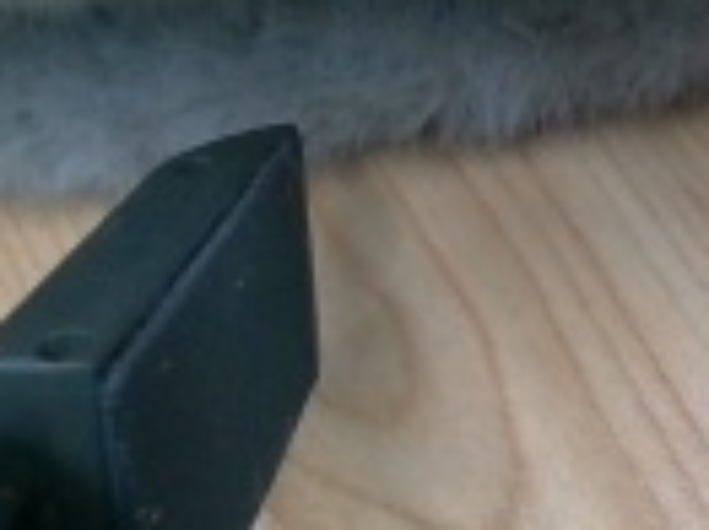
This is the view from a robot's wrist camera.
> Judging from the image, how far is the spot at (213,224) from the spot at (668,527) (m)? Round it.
0.05 m.
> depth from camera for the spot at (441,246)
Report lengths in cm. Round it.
11 cm.
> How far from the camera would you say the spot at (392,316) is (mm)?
109 mm.
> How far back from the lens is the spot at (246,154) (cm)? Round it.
9 cm.
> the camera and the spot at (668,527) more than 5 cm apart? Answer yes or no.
Yes.
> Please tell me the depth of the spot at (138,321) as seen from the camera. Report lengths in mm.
67 mm.
